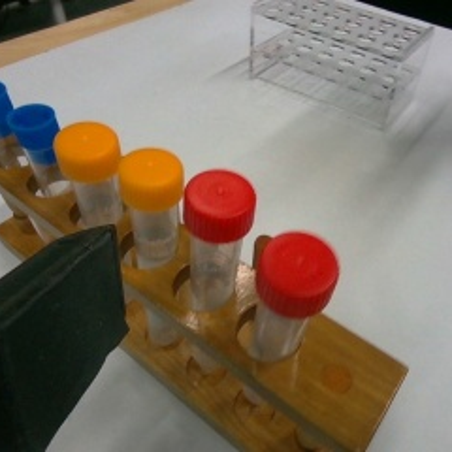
> If the robot picked up the red cap at column 298, row 268 and carried it to the blue cap at column 31, row 119, would that object end up farther from the camera or closer to it than where it started?
a. farther
b. closer
a
> The blue cap at column 31, row 119 stays where it is. Does the wooden rack at column 328, row 390 need to be moved left or right to reach it?
a. right
b. left
b
> In terms of the image's left and right, which way does the red cap at column 298, row 268 go to reach the blue cap at column 31, row 119?
a. left
b. right
a
> Is the red cap at column 298, row 268 too wide to fit between gripper fingers opened all the way to 40mm?
a. Yes
b. No
b
> To drag the blue cap at column 31, row 119 across to the red cap at column 298, row 268, does it go up or down in the image?
a. down
b. up
a
> With the blue cap at column 31, row 119 as the reference, is the wooden rack at column 328, row 390 down or up on screen?
a. up
b. down
b
